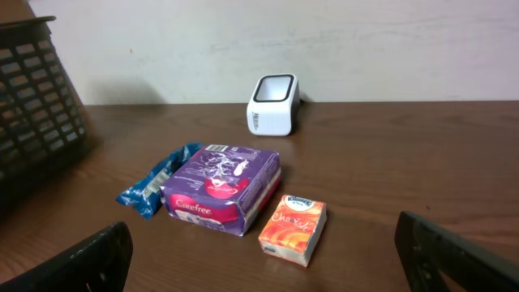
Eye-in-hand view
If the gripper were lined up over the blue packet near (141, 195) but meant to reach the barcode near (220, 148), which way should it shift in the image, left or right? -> right
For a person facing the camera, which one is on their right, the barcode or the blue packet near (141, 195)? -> the blue packet
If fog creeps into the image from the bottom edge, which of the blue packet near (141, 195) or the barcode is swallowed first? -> the blue packet
